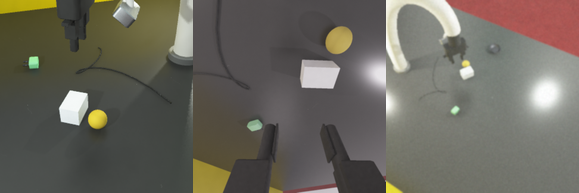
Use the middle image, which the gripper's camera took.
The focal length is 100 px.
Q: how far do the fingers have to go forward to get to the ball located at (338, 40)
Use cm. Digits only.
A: 11.1
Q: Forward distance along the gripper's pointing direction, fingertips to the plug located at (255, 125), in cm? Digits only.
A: 13.1
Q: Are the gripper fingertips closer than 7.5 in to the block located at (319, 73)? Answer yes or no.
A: yes
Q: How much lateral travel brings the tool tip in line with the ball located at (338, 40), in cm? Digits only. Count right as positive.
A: 6.3
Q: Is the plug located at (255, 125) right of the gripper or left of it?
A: left
